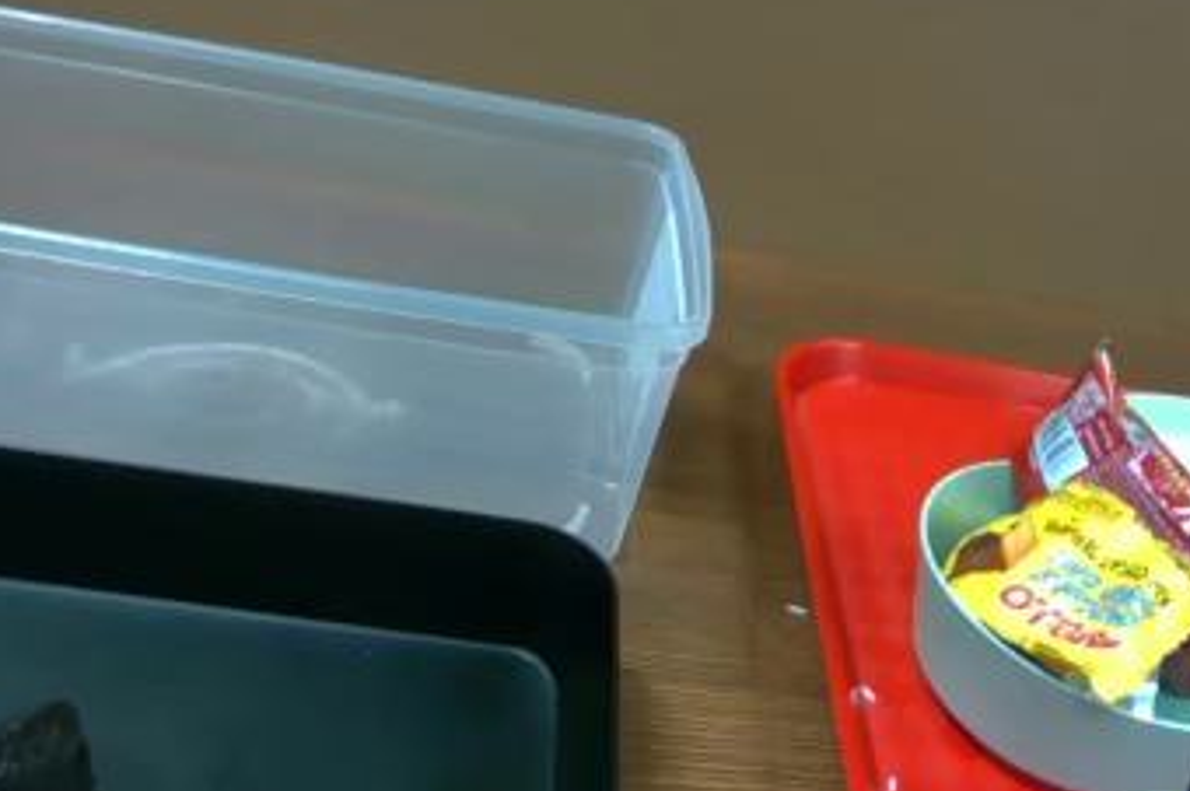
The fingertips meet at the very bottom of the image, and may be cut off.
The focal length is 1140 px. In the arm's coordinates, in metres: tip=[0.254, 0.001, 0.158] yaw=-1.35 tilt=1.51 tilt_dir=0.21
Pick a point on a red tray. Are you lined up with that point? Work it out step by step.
Red tray: at (897, 411)
Going straight down, the gripper lands: below the image
Offset right in the image ≈ 0.147 m
Offset up in the image ≈ 0.372 m
Image right, in the arm's axes = (cos(yaw), sin(yaw)) = (cos(-1.35), sin(-1.35)) = (0.219, -0.976)
Image up, in the arm's axes = (-sin(yaw), cos(yaw)) = (0.976, 0.219)
Move = offset right × image right + offset up × image up = 0.147 × (0.219, -0.976) + 0.372 × (0.976, 0.219) = (0.395, -0.062) m
New position = tip + move = (0.254, 0.001) + (0.395, -0.062) = (0.649, -0.061) m
Length of the move = √(0.395² + (-0.062)²) = 0.400 m
Lined up (within 0.02 m)? 0.400 ≥ 0.02, so no
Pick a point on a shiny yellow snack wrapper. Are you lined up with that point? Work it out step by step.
Shiny yellow snack wrapper: at (1065, 579)
Going straight down, the gripper lands: below the image
Offset right in the image ≈ 0.145 m
Offset up in the image ≈ 0.188 m
Image right, in the arm's axes = (cos(yaw), sin(yaw)) = (cos(-1.35), sin(-1.35)) = (0.219, -0.976)
Image up, in the arm's axes = (-sin(yaw), cos(yaw)) = (0.976, 0.219)
Move = offset right × image right + offset up × image up = 0.145 × (0.219, -0.976) + 0.188 × (0.976, 0.219) = (0.215, -0.100) m
New position = tip + move = (0.254, 0.001) + (0.215, -0.100) = (0.469, -0.099) m
Length of the move = √(0.215² + (-0.100)²) = 0.237 m
Lined up (within 0.02 m)? 0.237 ≥ 0.02, so no
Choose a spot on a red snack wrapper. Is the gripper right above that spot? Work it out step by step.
Red snack wrapper: at (1097, 446)
Going straight down, the gripper lands: below the image
Offset right in the image ≈ 0.165 m
Offset up in the image ≈ 0.240 m
Image right, in the arm's axes = (cos(yaw), sin(yaw)) = (cos(-1.35), sin(-1.35)) = (0.219, -0.976)
Image up, in the arm's axes = (-sin(yaw), cos(yaw)) = (0.976, 0.219)
Move = offset right × image right + offset up × image up = 0.165 × (0.219, -0.976) + 0.240 × (0.976, 0.219) = (0.270, -0.108) m
New position = tip + move = (0.254, 0.001) + (0.270, -0.108) = (0.524, -0.107) m
Length of the move = √(0.270² + (-0.108)²) = 0.291 m
Lined up (within 0.02 m)? 0.291 ≥ 0.02, so no
